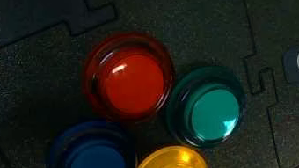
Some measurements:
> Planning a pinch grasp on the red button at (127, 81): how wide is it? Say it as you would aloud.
Three centimetres.
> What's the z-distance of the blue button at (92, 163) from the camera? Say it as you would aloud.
Thirteen centimetres.
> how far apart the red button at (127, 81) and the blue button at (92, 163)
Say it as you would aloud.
Three centimetres.
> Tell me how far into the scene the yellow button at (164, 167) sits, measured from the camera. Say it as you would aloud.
Fourteen centimetres.
